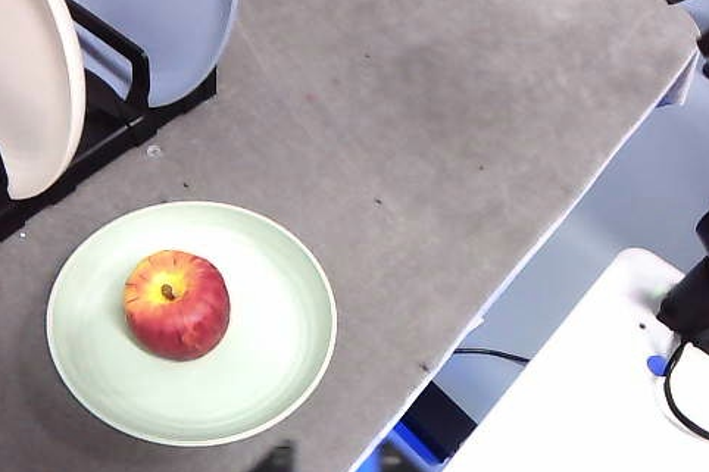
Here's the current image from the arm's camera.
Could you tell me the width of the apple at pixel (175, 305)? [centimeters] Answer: Just about 6.7 cm.
